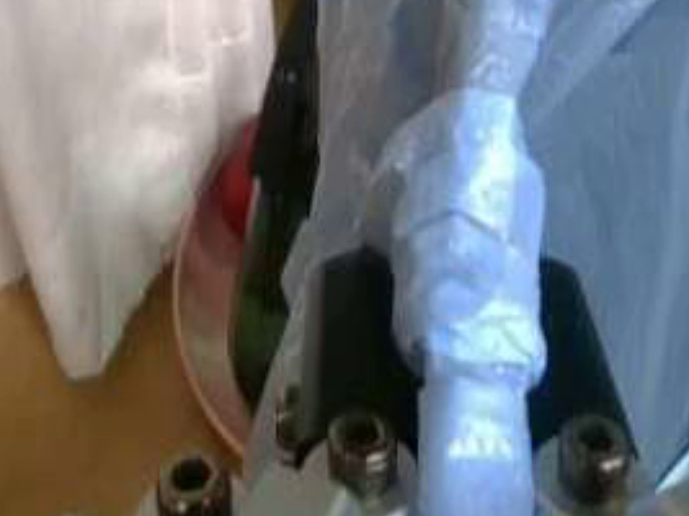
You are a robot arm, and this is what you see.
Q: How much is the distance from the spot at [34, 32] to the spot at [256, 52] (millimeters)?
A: 162 mm
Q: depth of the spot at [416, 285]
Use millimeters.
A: 93 mm
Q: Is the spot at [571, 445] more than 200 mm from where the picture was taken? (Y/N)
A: N
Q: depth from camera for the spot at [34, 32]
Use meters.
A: 0.374 m
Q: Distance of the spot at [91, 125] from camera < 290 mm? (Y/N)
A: N
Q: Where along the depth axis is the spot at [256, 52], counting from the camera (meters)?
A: 0.511 m
